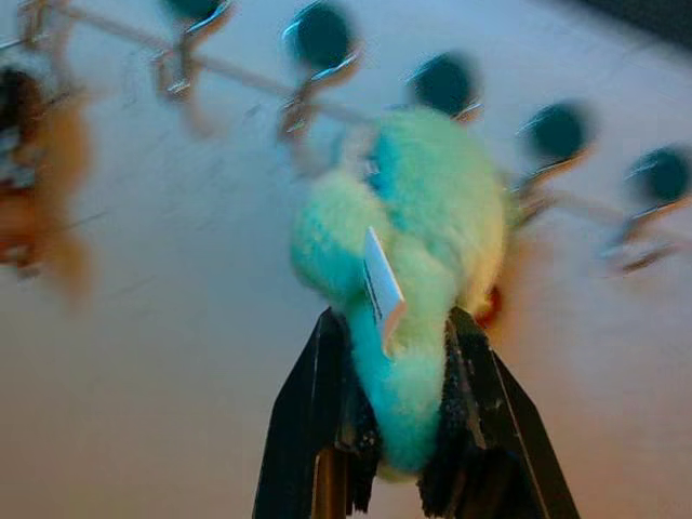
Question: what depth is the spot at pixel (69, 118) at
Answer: 15.2 centimeters

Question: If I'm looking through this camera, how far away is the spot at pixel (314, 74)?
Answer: 14.7 centimeters

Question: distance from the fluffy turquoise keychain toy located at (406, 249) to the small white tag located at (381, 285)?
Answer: 1.4 centimeters

